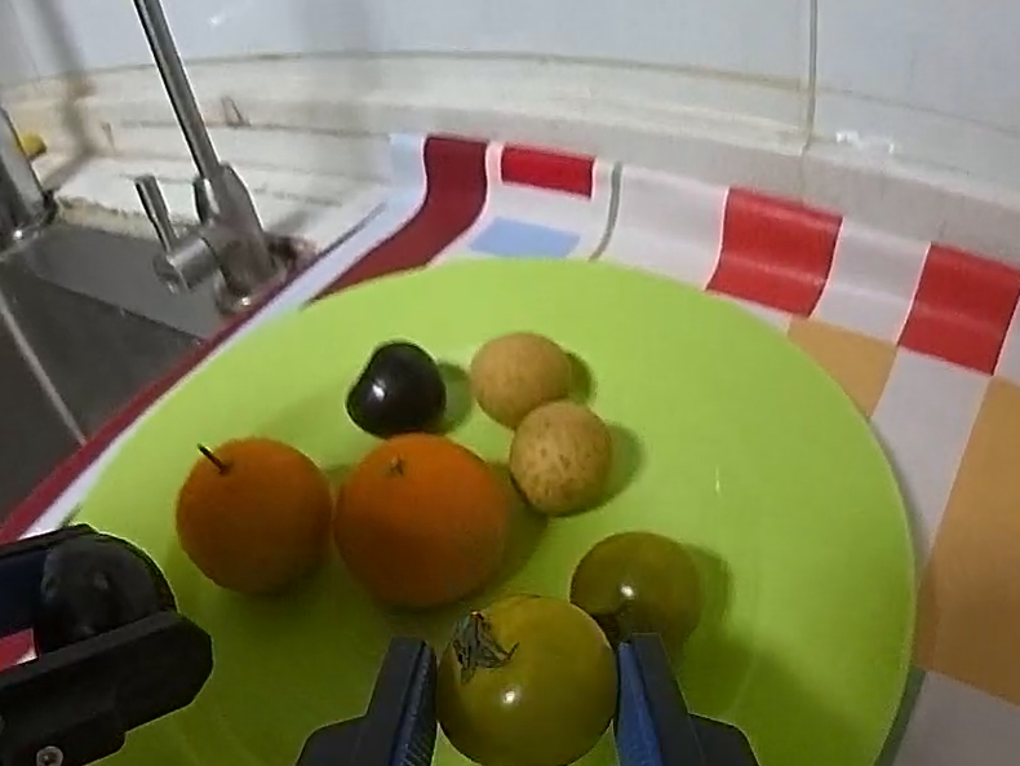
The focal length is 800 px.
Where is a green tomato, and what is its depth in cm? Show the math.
Location: (530, 689)
Opposite edges: (437, 683), (616, 683)
Span in the image = 616 − 437 = 179 px
True span ≈ 2.6 cm
Depth = focal length × true span / span in the image = 800 × 2.6 / 179 = 11.6 cm
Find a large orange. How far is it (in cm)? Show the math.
Location: (422, 514)
Opposite edges: (334, 511), (507, 532)
Span in the image = √((507 − 334)² + (532 − 511)²) = 174 px
True span ≈ 4.0 cm
Depth = focal length × true span / span in the image = 800 × 4.0 / 174 = 18.4 cm
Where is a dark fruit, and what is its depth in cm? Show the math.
Location: (400, 392)
Opposite edges: (362, 371), (442, 419)
Span in the image = √((442 − 362)² + (419 − 371)²) = 93 px
True span ≈ 2.6 cm
Depth = focal length × true span / span in the image = 800 × 2.6 / 93 = 22.4 cm
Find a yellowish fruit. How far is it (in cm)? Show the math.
Location: (559, 461)
Opposite edges: (548, 515), (571, 402)
Span in the image = √((571 − 548)² + (515 − 402)²) = 115 px
True span ≈ 2.8 cm
Depth = focal length × true span / span in the image = 800 × 2.8 / 115 = 19.5 cm
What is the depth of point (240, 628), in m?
0.188
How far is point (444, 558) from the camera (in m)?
0.172
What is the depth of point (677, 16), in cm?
24.7
